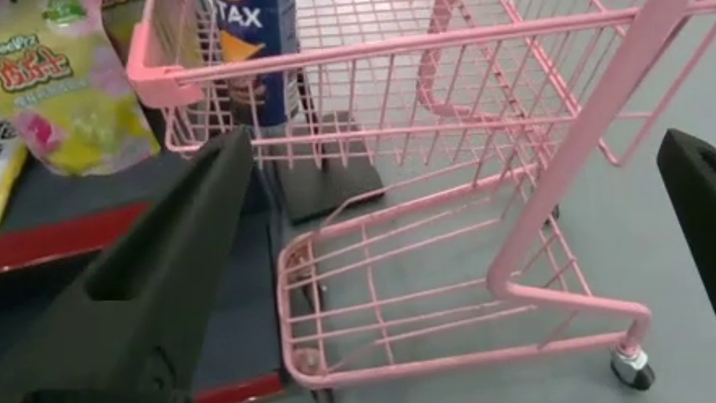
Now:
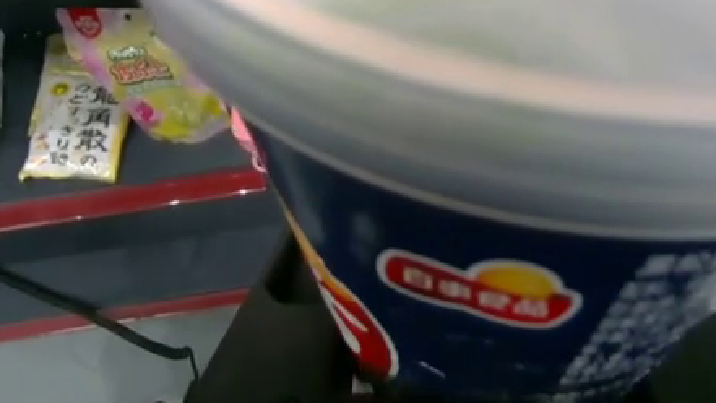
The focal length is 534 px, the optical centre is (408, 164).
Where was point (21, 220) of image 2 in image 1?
out of view
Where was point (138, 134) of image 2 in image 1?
[37, 170]
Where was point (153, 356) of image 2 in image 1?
out of view
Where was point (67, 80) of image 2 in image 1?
out of view
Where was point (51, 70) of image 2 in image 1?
out of view
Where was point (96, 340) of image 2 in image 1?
out of view
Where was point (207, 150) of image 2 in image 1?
[123, 180]
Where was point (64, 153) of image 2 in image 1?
out of view
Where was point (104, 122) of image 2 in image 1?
out of view
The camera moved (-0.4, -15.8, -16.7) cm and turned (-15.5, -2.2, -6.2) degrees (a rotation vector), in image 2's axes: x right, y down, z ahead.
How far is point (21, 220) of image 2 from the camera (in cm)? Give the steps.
Same point in image 1: out of view, so can't triangulate
Depth by eye ≈ 75.1 cm
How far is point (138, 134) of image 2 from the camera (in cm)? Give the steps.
Same point in image 1: (37, 170)
Lens distortion: small
With the camera's turn undone = (37, 170) rotated by (15.5, 2.2, 6.2) degrees = (61, -16)
Disparity in y = -16 − 134 = -150 px
Pixels from centre = -16 − 164 = -180 px
Depth = (focal length × move down − pixels from centre × move ahead) / disparity = (534 × (-15.8) − (-180) × (-16.7)) / (-150) = (-8437.2 − 3006) / (-150) = -11443.2 / (-150) = 76.3 cm
